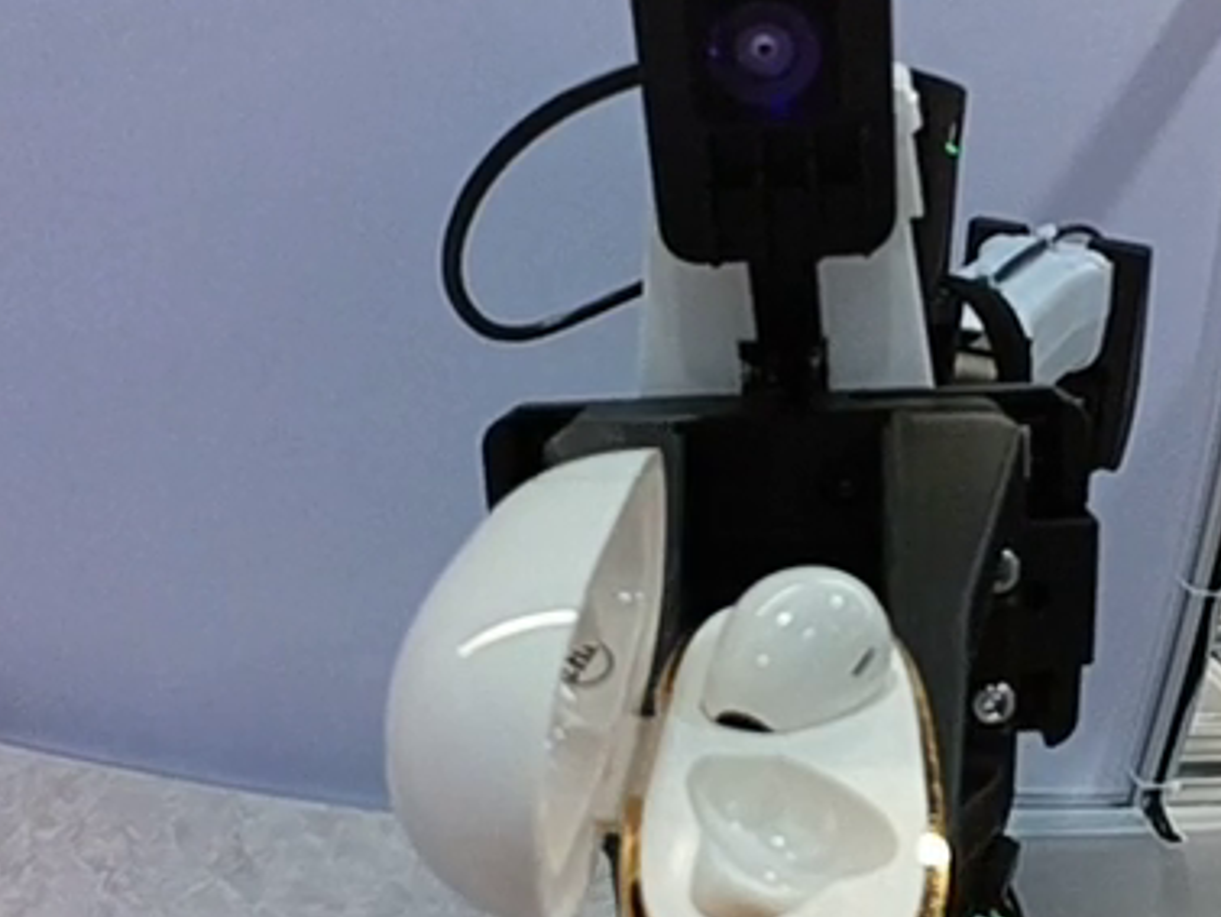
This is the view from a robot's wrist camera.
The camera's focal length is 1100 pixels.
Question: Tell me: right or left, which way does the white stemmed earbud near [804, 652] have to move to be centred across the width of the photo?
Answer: Left

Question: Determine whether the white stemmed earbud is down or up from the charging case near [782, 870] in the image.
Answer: Up

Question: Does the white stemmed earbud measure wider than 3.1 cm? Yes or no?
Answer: No

